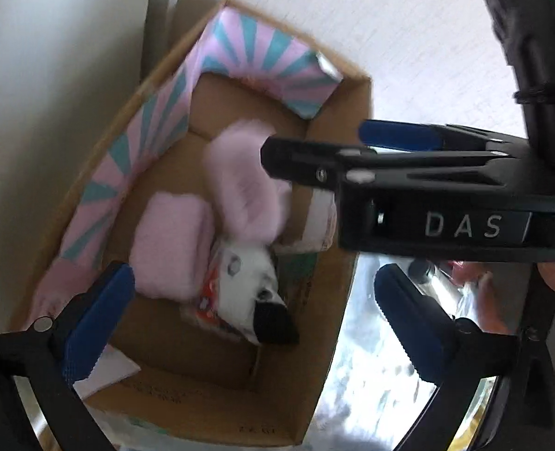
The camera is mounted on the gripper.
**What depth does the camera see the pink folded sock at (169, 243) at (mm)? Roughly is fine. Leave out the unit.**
199

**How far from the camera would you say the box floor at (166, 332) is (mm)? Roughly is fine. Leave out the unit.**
209

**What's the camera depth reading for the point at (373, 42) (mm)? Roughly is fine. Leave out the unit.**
208

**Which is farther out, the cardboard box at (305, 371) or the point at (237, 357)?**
point at (237, 357)

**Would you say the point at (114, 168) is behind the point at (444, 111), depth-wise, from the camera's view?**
nope

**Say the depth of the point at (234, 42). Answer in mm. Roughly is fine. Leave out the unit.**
231

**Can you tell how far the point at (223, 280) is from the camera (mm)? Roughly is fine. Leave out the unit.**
206

